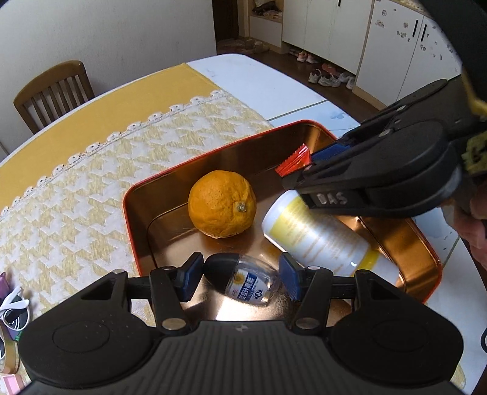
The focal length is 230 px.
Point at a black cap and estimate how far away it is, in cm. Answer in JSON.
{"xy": [218, 266], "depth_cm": 13.9}
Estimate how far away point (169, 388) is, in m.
0.036
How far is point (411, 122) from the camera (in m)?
0.085
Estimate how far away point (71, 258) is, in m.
0.190
